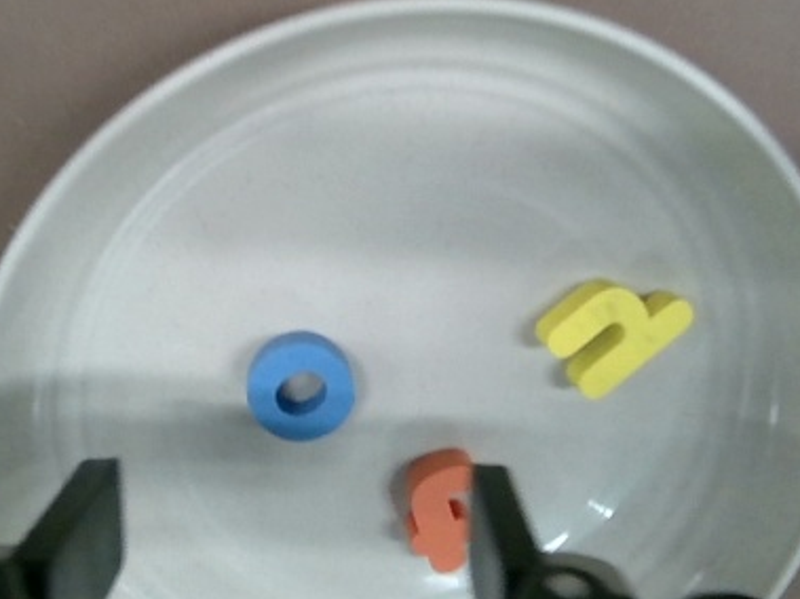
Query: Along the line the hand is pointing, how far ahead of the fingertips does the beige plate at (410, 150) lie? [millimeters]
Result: approximately 27 millimeters
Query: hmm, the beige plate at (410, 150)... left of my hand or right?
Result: right
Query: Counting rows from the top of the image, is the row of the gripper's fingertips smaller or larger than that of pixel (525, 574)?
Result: smaller
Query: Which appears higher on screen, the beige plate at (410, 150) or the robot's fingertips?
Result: the beige plate at (410, 150)
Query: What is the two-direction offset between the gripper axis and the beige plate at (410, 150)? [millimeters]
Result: 24 millimeters to the right and 69 millimeters up
